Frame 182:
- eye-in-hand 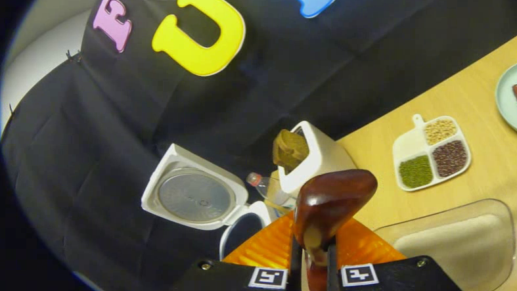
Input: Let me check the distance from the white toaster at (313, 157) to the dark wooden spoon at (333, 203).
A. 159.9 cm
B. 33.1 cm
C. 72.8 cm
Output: B. 33.1 cm
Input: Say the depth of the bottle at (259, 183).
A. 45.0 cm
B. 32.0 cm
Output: A. 45.0 cm
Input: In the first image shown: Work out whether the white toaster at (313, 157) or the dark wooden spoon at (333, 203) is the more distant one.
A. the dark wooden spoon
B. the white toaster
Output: B. the white toaster
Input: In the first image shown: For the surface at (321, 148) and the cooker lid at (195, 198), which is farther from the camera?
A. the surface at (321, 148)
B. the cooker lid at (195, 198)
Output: B. the cooker lid at (195, 198)
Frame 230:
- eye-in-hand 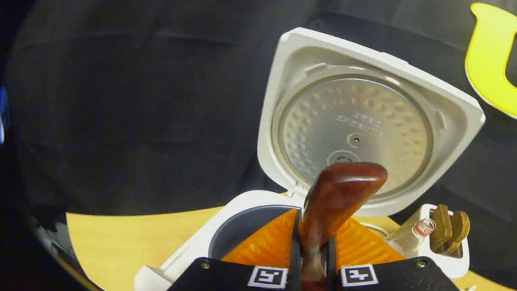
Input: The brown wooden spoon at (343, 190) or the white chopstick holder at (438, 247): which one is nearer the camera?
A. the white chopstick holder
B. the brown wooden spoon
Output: B. the brown wooden spoon
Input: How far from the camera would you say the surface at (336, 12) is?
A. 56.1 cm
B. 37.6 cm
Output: A. 56.1 cm
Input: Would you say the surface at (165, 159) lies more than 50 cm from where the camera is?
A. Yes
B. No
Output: A. Yes
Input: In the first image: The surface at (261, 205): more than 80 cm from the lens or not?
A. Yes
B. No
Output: B. No
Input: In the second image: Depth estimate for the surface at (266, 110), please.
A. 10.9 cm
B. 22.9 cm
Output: B. 22.9 cm
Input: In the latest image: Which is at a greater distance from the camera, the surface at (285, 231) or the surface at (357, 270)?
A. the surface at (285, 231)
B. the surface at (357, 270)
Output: A. the surface at (285, 231)
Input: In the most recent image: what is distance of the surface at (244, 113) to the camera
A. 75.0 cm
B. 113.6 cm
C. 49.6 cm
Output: A. 75.0 cm
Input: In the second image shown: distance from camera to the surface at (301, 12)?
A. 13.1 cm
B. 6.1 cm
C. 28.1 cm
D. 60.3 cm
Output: D. 60.3 cm
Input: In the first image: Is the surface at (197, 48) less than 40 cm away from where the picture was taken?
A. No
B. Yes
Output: A. No
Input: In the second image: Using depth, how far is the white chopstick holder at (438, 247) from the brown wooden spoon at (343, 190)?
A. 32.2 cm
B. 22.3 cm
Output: A. 32.2 cm
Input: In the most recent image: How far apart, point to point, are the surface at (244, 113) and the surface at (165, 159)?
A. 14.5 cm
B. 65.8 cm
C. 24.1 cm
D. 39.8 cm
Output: D. 39.8 cm
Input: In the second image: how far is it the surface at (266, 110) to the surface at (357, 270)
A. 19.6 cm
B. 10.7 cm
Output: A. 19.6 cm
